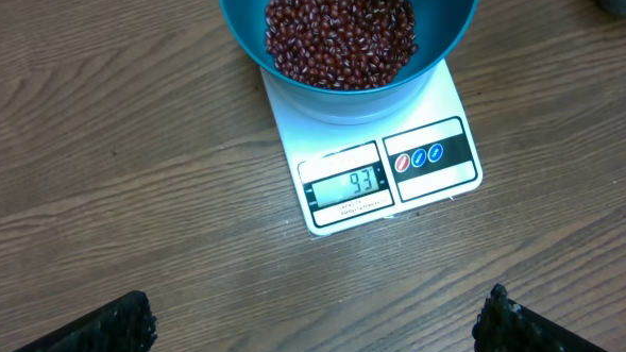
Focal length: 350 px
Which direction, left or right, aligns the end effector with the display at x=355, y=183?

right

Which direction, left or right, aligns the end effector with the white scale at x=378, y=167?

right

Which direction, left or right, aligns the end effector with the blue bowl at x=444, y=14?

right

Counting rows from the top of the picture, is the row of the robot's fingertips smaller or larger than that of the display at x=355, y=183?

larger

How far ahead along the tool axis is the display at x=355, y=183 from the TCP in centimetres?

18.6 cm

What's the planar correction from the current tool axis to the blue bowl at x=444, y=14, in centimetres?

8.9 cm to the right and 7.7 cm up

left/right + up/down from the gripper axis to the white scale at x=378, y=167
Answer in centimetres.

4.7 cm to the right and 3.6 cm down

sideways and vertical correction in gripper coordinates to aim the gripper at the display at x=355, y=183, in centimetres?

2.8 cm to the right and 4.7 cm down

